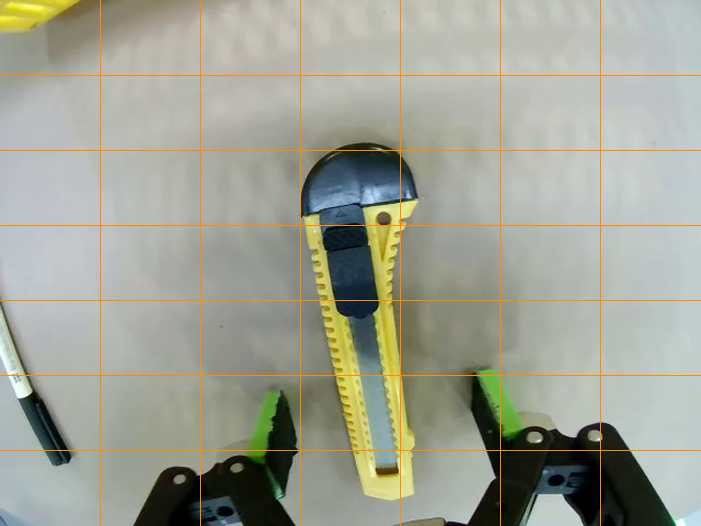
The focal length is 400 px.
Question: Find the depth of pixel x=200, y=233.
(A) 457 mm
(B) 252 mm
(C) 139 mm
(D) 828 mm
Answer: C

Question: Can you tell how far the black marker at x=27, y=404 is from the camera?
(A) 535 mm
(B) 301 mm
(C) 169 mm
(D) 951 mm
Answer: C

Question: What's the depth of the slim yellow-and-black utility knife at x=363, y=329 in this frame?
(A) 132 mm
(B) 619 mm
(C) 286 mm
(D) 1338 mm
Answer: A

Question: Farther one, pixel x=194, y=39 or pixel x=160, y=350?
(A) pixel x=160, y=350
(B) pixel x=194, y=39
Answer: A

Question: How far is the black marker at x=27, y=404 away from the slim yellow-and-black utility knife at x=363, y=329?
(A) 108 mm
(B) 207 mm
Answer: B

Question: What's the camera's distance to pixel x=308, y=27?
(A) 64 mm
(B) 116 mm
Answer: B

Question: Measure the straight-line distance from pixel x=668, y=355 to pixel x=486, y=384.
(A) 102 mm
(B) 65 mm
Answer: A

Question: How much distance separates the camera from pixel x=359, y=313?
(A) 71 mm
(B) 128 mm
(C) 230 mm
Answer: B

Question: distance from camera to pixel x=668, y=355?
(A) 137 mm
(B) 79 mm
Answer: A

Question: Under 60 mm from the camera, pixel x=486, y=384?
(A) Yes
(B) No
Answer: B

